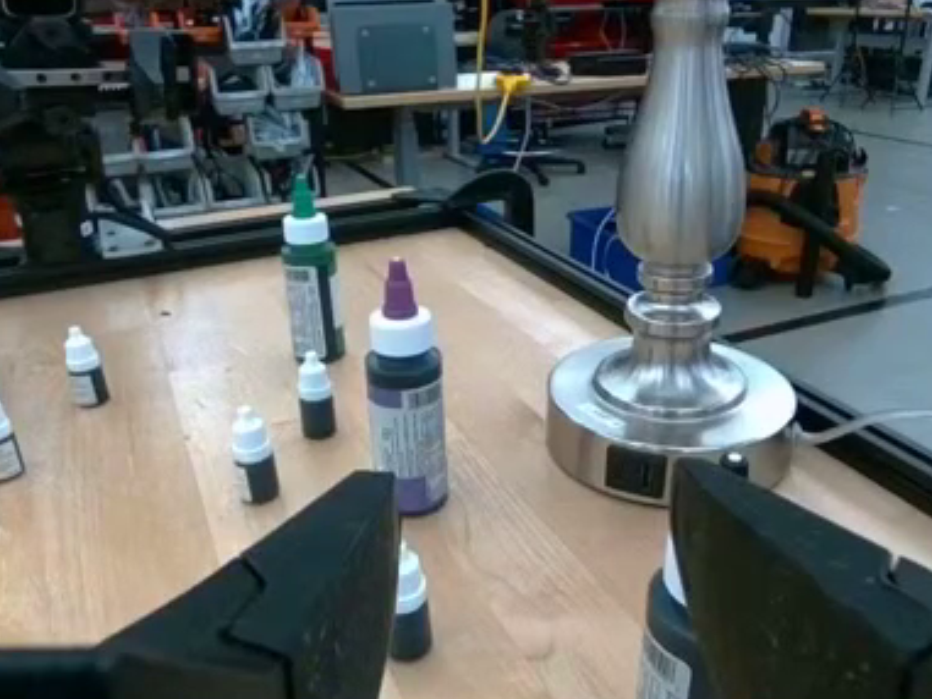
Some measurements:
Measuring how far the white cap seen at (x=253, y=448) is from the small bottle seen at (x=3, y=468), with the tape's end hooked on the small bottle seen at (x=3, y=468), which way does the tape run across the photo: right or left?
right
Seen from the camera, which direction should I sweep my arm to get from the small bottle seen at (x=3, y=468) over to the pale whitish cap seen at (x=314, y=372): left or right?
right
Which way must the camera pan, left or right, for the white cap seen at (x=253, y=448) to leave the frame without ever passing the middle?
right
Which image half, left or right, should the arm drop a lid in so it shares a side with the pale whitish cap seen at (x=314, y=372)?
left
